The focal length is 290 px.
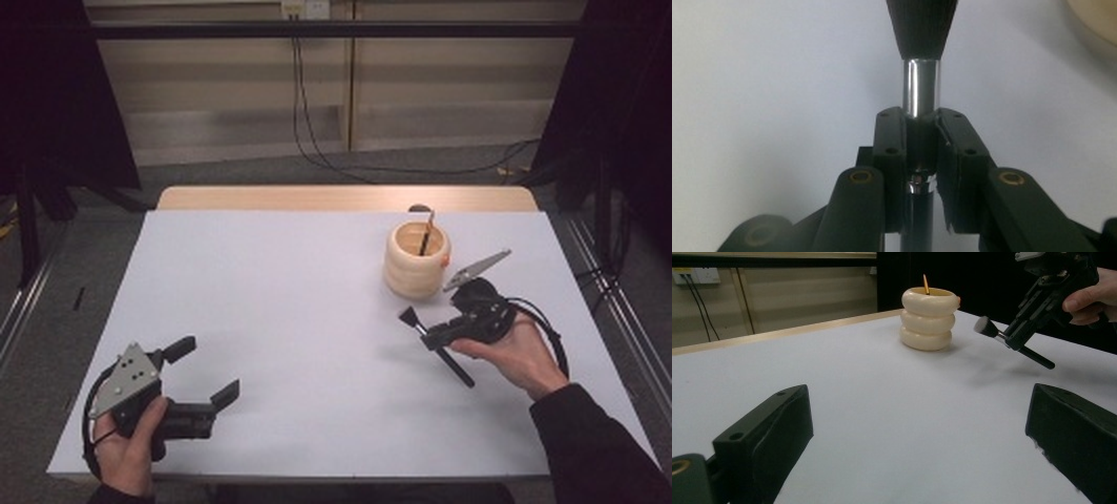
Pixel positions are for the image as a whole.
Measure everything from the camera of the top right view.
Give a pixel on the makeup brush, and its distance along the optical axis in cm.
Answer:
(921, 17), 7.7 cm

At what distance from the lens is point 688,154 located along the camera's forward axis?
0.631 feet

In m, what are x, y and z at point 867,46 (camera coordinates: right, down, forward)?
(-0.018, -0.052, 0.184)

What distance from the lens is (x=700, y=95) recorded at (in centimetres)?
20.2

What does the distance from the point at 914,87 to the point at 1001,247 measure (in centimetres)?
4.6

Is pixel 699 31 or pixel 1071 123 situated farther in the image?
pixel 699 31

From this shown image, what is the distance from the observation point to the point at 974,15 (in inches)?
6.89

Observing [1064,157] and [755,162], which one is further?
[755,162]

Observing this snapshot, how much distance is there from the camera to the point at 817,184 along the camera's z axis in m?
0.170

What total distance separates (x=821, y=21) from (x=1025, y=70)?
135 mm

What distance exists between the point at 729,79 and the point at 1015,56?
188 mm

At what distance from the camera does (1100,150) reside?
145 mm

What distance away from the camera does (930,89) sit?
0.275ft

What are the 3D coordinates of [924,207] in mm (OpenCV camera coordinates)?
(9, 25, 91)

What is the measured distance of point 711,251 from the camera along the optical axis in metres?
0.173

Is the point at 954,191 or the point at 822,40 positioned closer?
the point at 954,191

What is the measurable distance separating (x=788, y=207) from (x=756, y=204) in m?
0.021

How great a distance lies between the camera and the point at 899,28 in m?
0.081
